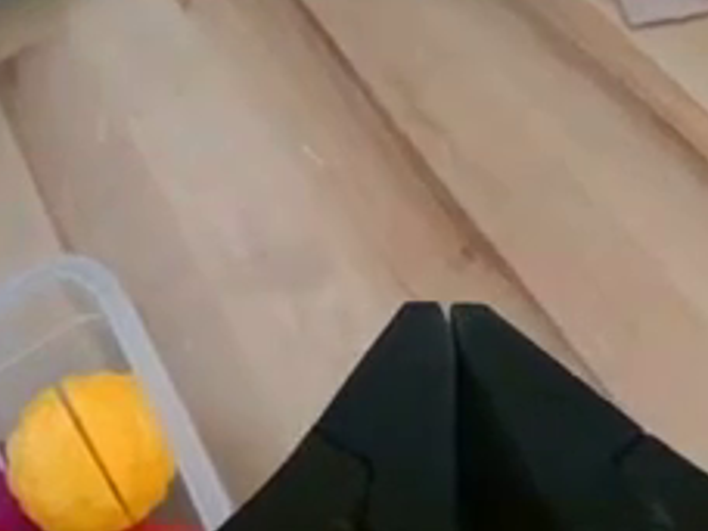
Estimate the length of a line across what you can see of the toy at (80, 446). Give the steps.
True size ≈ 4.3 cm
Edges: (51, 388), (122, 529)
Size in the image = √((122 − 51)² + (529 − 388)²) = 158 px
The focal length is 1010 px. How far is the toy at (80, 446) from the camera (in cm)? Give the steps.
Distance from the camera = focal length × true size / size in the image = 1010 × 4.3 / 158 = 27.5 cm
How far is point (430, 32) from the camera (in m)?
0.421
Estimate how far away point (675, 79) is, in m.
0.379
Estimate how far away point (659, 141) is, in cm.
36.6
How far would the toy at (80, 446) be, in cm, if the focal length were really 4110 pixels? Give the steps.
Distance from the camera = focal length × true size / size in the image = 4110 × 4.3 / 158 = 111.9 cm
